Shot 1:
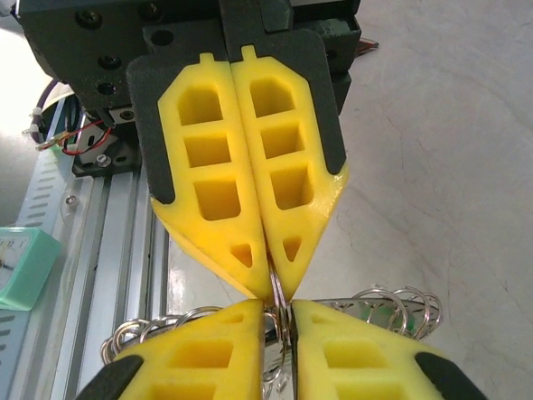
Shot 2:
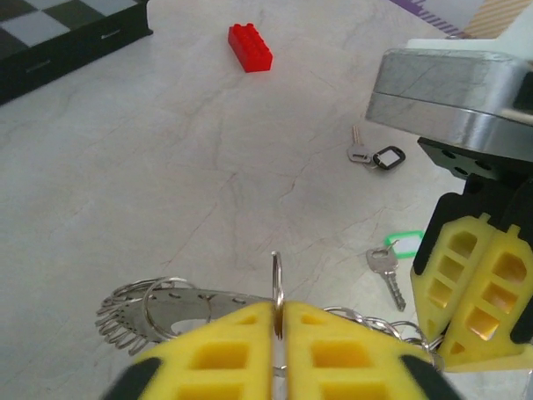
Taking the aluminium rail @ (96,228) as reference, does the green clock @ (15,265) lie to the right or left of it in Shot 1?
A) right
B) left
B)
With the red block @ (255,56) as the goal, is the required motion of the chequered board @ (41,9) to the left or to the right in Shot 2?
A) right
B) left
A)
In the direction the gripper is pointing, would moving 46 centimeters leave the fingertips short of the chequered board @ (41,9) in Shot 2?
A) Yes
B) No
B)
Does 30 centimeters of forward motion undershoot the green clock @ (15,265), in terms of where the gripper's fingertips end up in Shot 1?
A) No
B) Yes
A)
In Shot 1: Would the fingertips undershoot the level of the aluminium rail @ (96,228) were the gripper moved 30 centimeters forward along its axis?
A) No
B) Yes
A)
